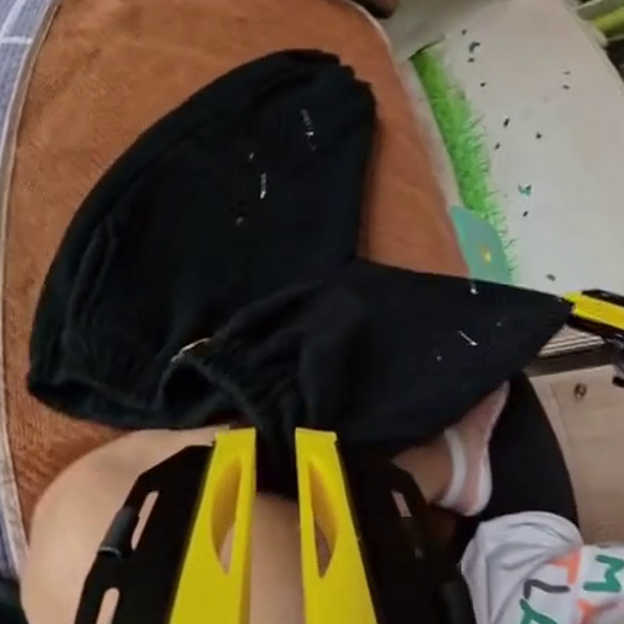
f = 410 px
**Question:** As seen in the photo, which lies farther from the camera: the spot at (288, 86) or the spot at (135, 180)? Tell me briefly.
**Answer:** The spot at (288, 86), I'd say.

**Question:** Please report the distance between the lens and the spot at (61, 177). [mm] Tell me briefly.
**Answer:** About 379 millimeters from the camera.

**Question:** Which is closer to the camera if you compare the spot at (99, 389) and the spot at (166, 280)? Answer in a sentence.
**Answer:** The spot at (99, 389) is nearer the lens.

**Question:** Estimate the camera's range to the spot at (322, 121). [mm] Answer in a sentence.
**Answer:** It's roughly 649 millimeters from the lens.

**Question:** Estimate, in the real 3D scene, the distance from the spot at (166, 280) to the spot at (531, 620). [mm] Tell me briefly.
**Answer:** Approximately 529 millimeters.

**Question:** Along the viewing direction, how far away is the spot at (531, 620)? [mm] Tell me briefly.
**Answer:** 317 millimeters or so.

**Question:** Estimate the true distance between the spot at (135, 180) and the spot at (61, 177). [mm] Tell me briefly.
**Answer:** Around 79 millimeters, point to point.

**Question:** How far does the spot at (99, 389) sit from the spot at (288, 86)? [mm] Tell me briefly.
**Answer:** Looks like 556 millimeters.

